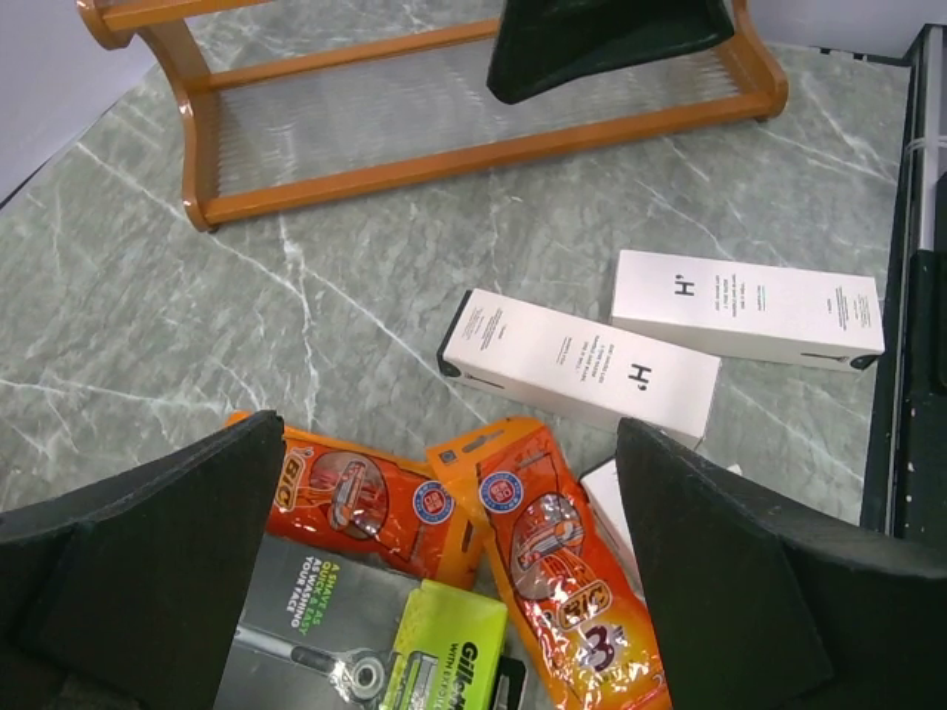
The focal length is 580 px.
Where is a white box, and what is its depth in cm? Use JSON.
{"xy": [774, 314], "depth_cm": 36.7}
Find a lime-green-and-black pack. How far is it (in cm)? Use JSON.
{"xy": [336, 632], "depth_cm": 28.1}
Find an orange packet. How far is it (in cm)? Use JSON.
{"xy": [583, 624], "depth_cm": 30.4}
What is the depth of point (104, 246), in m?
0.484
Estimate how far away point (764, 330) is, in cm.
36.2
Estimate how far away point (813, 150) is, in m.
0.475
